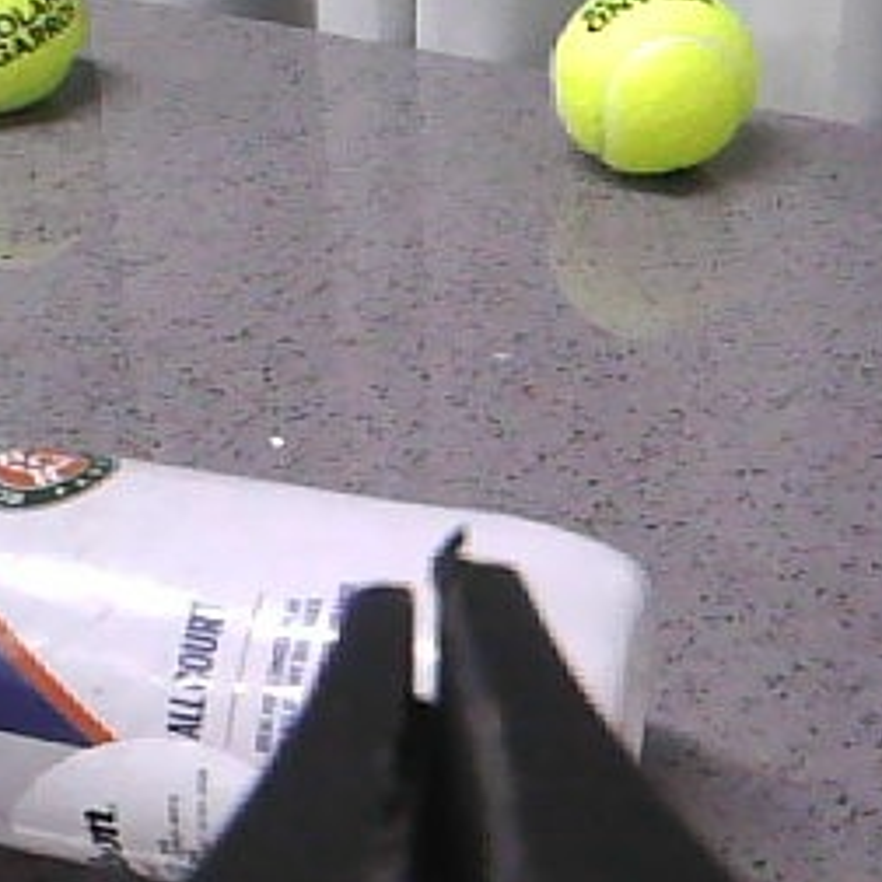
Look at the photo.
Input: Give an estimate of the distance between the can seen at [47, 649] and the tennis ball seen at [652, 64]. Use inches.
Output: 12.9 inches
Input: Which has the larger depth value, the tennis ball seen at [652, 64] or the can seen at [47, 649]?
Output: the tennis ball
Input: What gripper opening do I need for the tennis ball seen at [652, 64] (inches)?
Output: 2.6 inches
